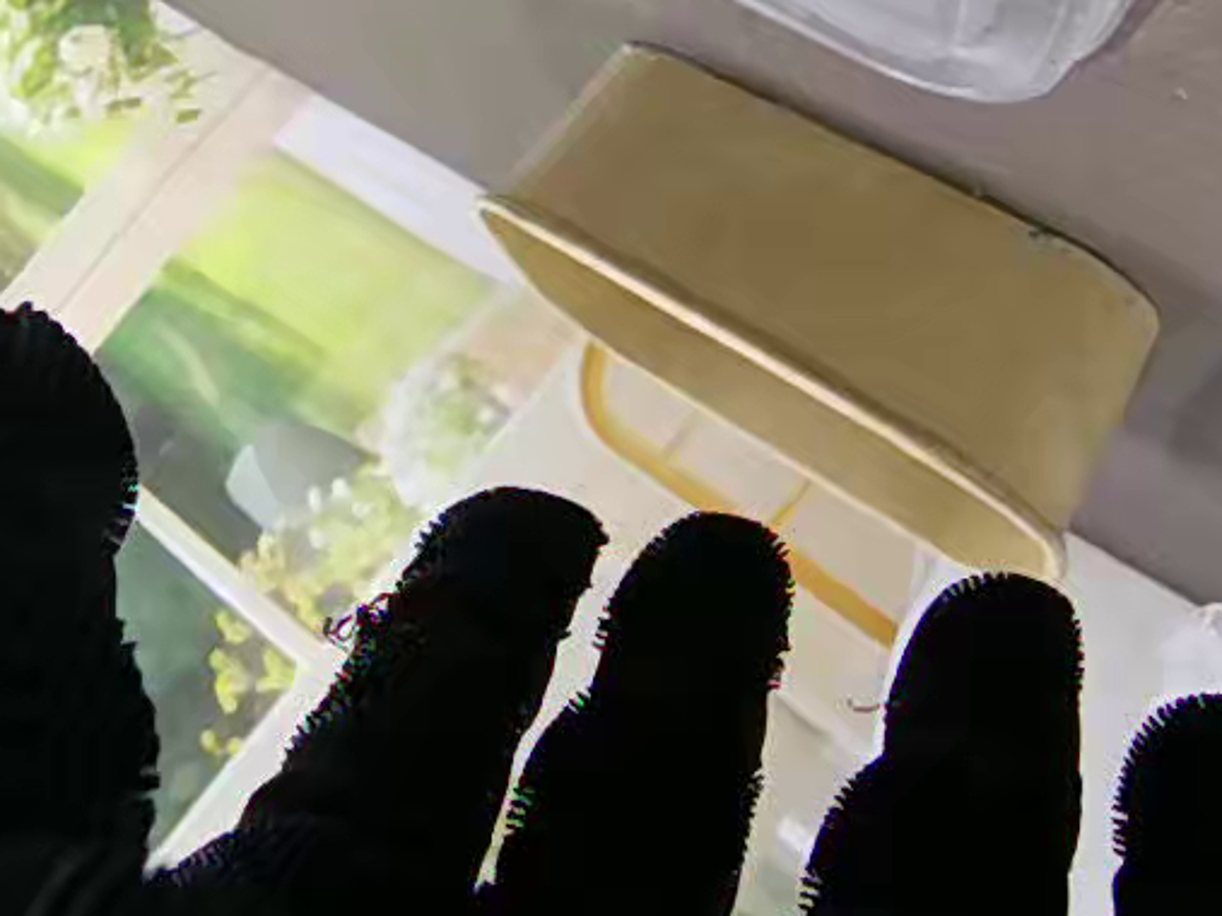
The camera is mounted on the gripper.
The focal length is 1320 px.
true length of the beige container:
141 millimetres
